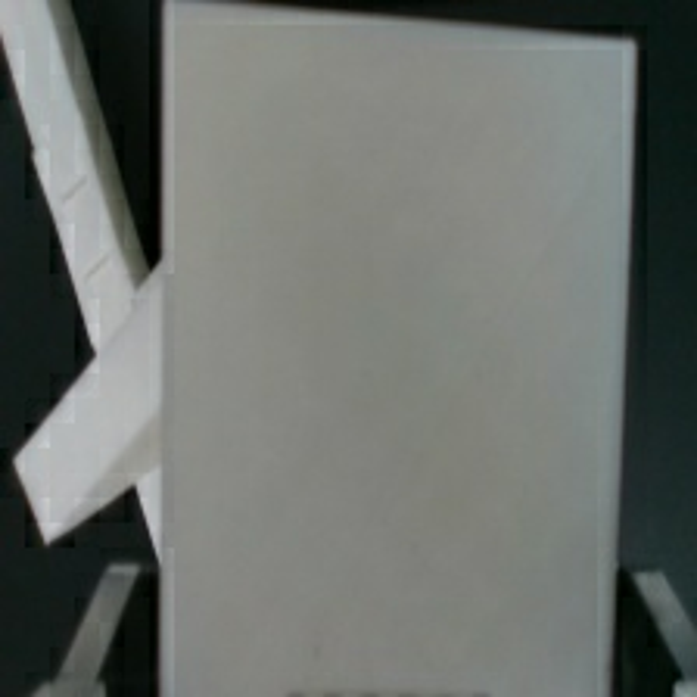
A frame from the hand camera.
**Find the distance between point column 340, row 150 and the camera.
(1) 6.9 centimeters
(2) 3.2 centimeters**
(1) 6.9 centimeters

**How far into the scene is point column 368, row 272, counting from the camera?
(1) 13.3 centimeters
(2) 7.0 centimeters**
(2) 7.0 centimeters

**How far back from the lens is point column 38, row 378?
(1) 15.1 centimeters
(2) 22.9 centimeters
(3) 34.7 centimeters**
(2) 22.9 centimeters

**Estimate the camera's range to point column 303, row 157.
(1) 2.0 centimeters
(2) 6.9 centimeters
(3) 1.1 centimeters
(4) 3.7 centimeters**
(2) 6.9 centimeters

**Say the depth of point column 664, row 225.
(1) 24.4 centimeters
(2) 81.2 centimeters
(3) 44.5 centimeters**
(1) 24.4 centimeters

**How much distance separates the camera from point column 32, row 51?
(1) 10.9 centimeters
(2) 20.3 centimeters**
(2) 20.3 centimeters

